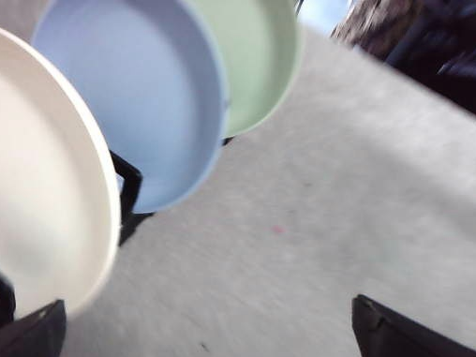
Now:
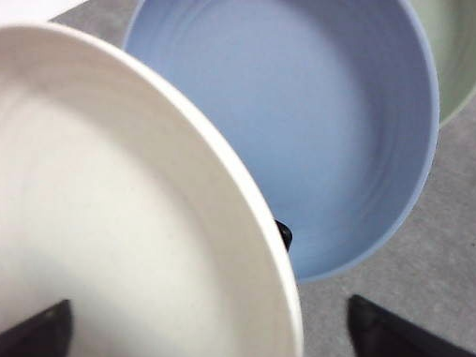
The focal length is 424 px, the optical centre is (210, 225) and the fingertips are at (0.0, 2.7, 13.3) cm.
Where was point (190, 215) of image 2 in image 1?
[69, 145]
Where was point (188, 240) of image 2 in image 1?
[67, 160]
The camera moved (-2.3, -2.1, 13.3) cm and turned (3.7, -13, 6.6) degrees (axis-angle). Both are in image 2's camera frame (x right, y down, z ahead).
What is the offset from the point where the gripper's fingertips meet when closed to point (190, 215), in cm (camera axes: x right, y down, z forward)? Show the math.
In image 1: (69, 145)
Lens distortion: small
Without the rotation = (69, 145) rotated by (-3.7, 13, -6.6) degrees = (164, 187)
Parallax in y = 187 - 215 = -28 px
Pixels from centre = 187 - 225 = -38 px
Depth = (focal length * move down - pixels from centre * move ahead) / parallax = (424 * (-2.1) - (-38) * 13.3) / (-28) = (-890.4 - (-505.4)) / (-28) = -385 / (-28) = 13.8 cm
Right of the camera = (x - centre x) * depth / focal length = (190 - 210) * 13.8 / 424 = -0.7 cm
Down from the camera = (y - centre y) * depth / focal length = (215 - 225) * 13.8 / 424 = -0.3 cm
Offset = (right, down, depth) - fingertips = (-0.7, -0.3, 13.8) - (0.0, 2.7, 13.3) = (-0.7, -3.0, 0.5) cm
Between the fingers? no
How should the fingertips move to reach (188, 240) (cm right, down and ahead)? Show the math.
In image 1: (67, 160)
Lens distortion: small
Without the rotation = (67, 160) rotated by (-3.7, 13, -6.6) degrees = (164, 201)
Parallax in y = 201 - 240 = -39 px
Pixels from centre = 201 - 225 = -24 px
Depth = (focal length * move down - pixels from centre * move ahead) / parallax = (424 * (-2.1) - (-24) * 13.3) / (-39) = (-890.4 - (-319.2)) / (-39) = -571.2 / (-39) = 14.6 cm
Right of the camera = (x - centre x) * depth / focal length = (188 - 210) * 14.6 / 424 = -0.8 cm
Down from the camera = (y - centre y) * depth / focal length = (240 - 225) * 14.6 / 424 = 0.5 cm
Offset = (right, down, depth) - fingertips = (-0.8, 0.5, 14.6) - (0.0, 2.7, 13.3) = (-0.8, -2.2, 1.3) cm
Between the fingers? no
